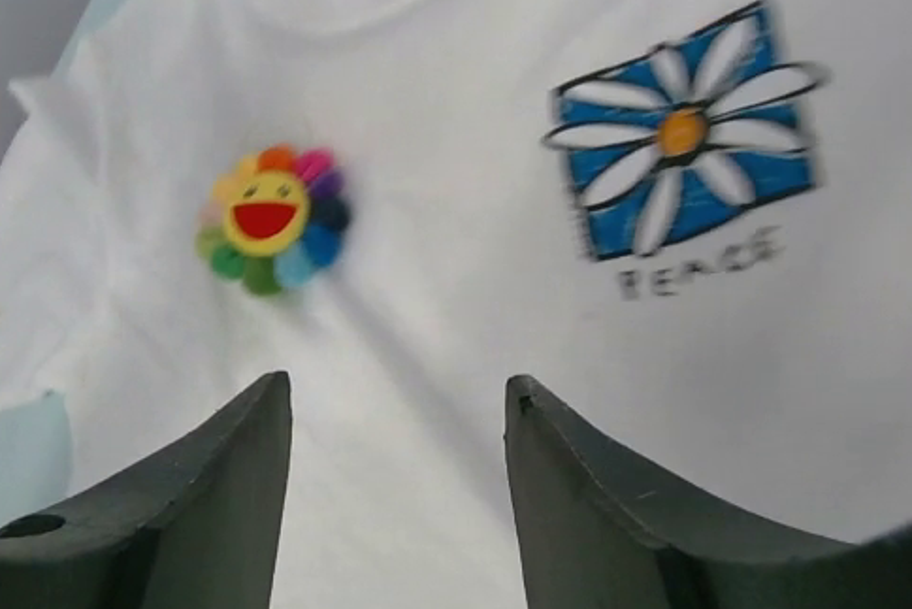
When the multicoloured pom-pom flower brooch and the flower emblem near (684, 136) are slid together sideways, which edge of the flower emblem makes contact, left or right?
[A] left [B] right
A
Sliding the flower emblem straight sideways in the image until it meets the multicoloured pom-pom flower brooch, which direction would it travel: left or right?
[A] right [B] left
B
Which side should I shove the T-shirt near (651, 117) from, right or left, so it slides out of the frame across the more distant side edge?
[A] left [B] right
B
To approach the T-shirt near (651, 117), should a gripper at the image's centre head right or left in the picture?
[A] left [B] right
B
